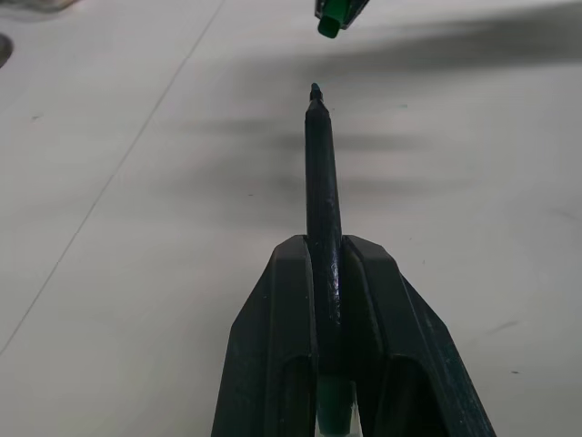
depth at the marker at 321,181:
10.1 cm
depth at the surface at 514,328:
14.1 cm
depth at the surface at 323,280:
8.3 cm
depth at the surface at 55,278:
20.4 cm
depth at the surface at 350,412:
7.5 cm
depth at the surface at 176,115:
27.6 cm
